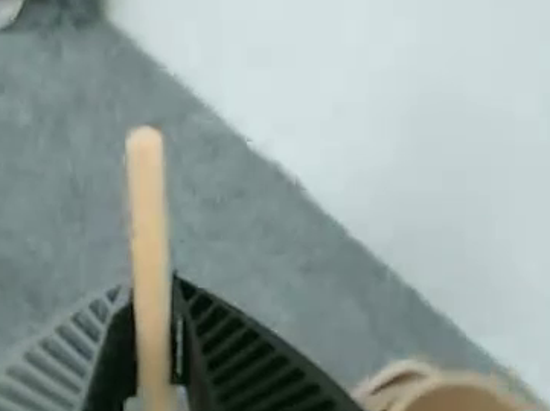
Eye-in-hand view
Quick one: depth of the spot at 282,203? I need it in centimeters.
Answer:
43.2
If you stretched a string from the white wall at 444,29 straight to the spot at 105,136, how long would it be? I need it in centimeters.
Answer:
19.2
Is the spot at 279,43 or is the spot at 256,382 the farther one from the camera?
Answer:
spot at 279,43
